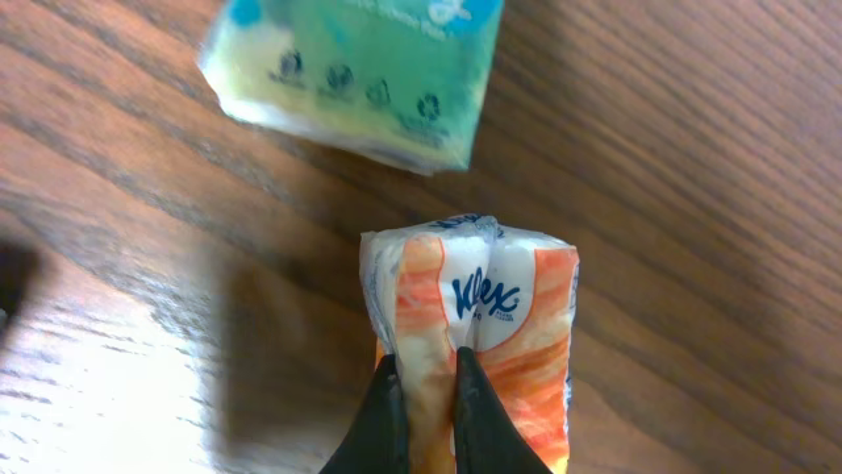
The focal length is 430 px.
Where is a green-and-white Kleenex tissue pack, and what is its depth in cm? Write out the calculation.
Location: (351, 73)
Edge pixels: (212, 86), (486, 86)
Apparent size = 486 - 212 = 274 px
Physical size ≈ 5.0 cm
Distance from the camera = focal length · physical size / apparent size = 430 · 5.0 / 274 = 7.8 cm
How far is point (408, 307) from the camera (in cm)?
8.1
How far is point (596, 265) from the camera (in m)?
0.127
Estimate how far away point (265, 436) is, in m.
0.100
